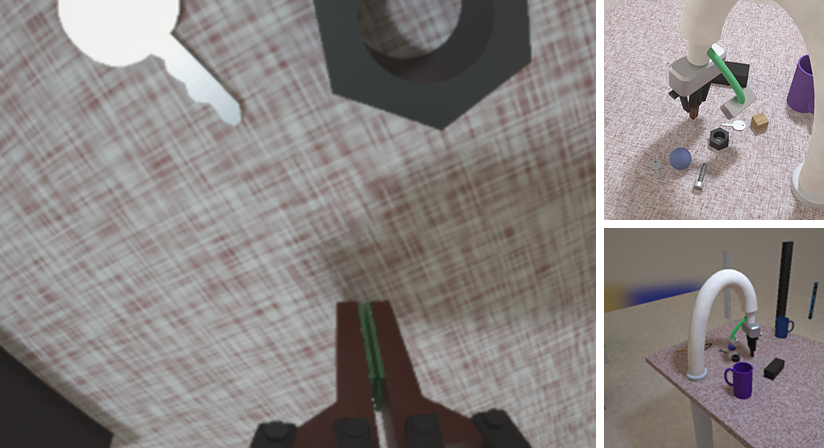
Find the distance between the surface at 274,380 and the camera. (Unit: cm)
Roughly 15.8 centimetres.

Which one's nearer, the surface at 5,341 or the key at pixel 136,18?
The key at pixel 136,18.

Depth of the nut at pixel 475,37 from the viewer in cm?
Roughly 8.9 centimetres.

how far is it the key at pixel 136,18 to the surface at 5,341
(Unit: cm)
Roughly 12.1 centimetres.

please estimate depth for the surface at 95,323
(Unit: cm)
Roughly 14.6 centimetres.

